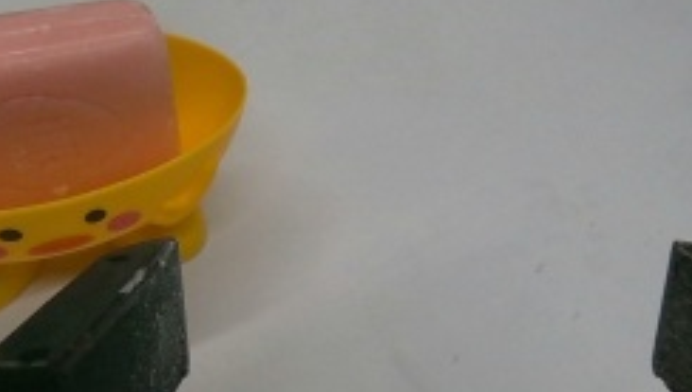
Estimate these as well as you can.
[INFO] the spot at pixel <231, 38> distance from lens (inches): 11.8
[INFO] the spot at pixel <486, 214> distance from lens (inches): 9.7
[INFO] the pink soap bar at <12, 98> distance from lens (inches): 6.3
[INFO] the spot at pixel <670, 336> distance from lens (inches): 3.4
